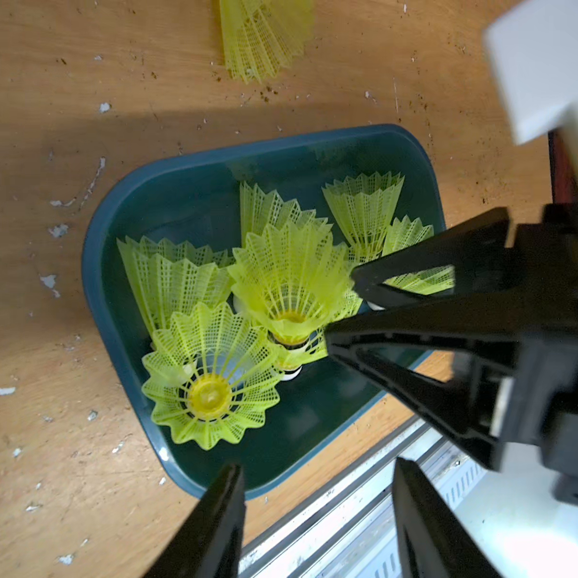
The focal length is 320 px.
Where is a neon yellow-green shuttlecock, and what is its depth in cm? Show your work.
Pixel: (211, 362)
Edge pixels: (154, 341), (264, 415)
Size in pixels = sqrt((264 - 154)^2 + (415 - 341)^2) = 133 px
True size ≈ 7.1 cm
Depth = focal length * true size / size in pixels = 320 * 7.1 / 133 = 17.1 cm
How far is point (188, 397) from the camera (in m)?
0.17
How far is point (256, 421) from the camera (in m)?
0.18
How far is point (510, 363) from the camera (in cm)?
10.3
